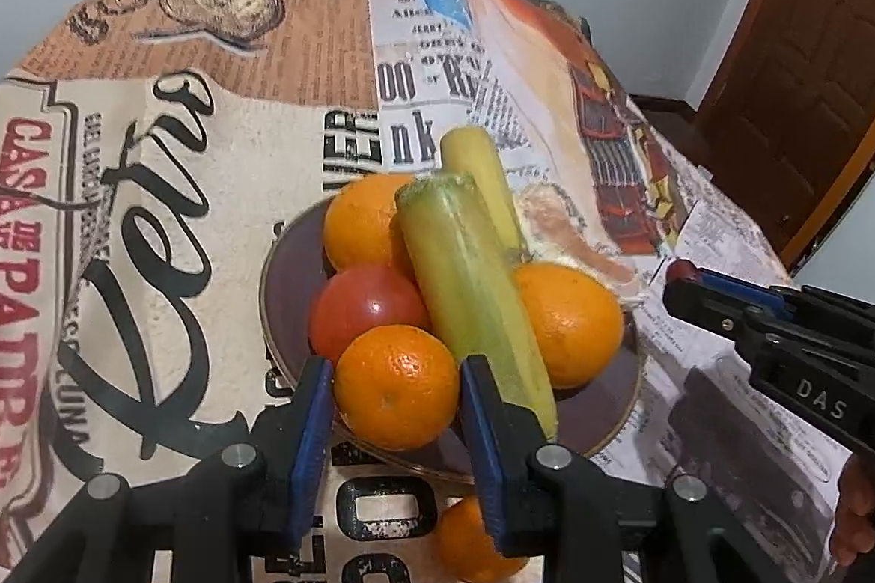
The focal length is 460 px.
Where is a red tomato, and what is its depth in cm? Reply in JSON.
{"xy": [370, 294], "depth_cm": 16.8}
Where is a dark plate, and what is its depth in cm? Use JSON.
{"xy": [591, 412], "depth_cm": 18.7}
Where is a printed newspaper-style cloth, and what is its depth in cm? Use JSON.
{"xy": [126, 182], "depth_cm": 22.4}
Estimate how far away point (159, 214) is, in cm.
22.8
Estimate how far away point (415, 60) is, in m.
0.397
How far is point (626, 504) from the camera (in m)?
0.063
